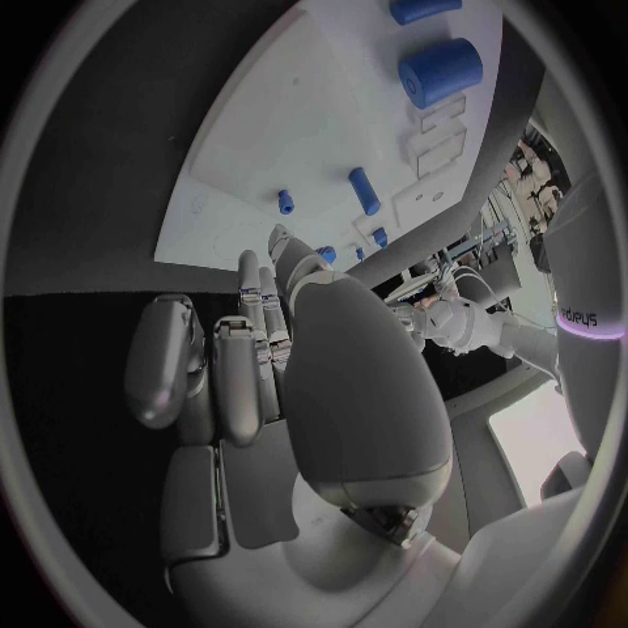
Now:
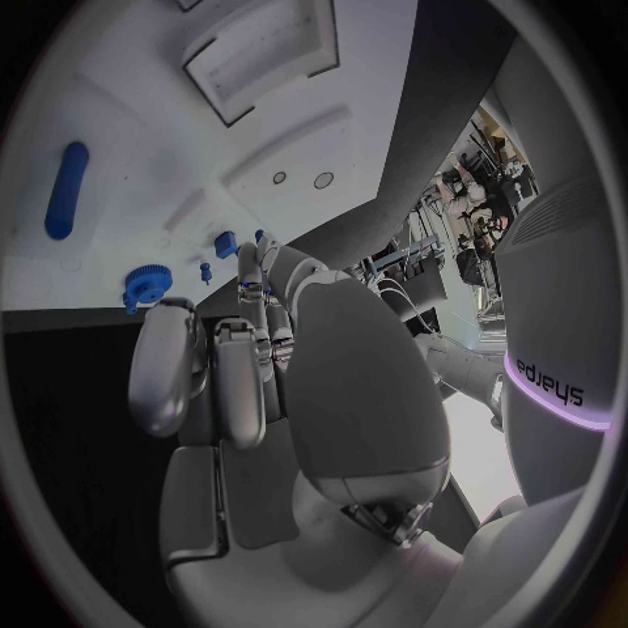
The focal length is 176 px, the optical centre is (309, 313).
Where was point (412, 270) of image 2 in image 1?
[486, 257]
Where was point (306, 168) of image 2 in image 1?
[432, 191]
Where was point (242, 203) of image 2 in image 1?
[397, 210]
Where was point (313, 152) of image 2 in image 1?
[437, 183]
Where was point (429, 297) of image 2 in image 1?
[504, 286]
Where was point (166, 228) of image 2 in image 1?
[353, 222]
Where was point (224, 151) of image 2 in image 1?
[401, 183]
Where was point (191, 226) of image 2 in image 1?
[367, 222]
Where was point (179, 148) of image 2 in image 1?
[385, 180]
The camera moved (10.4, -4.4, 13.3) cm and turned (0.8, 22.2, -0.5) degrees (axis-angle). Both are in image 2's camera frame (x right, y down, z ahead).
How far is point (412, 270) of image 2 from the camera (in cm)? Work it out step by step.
In image 1: (486, 257)
Lens distortion: too large to triangulate
Depth ~ 132.2 cm
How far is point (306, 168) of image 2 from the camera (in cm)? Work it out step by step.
In image 1: (432, 191)
Lens distortion: too large to triangulate
Depth ~ 14.3 cm
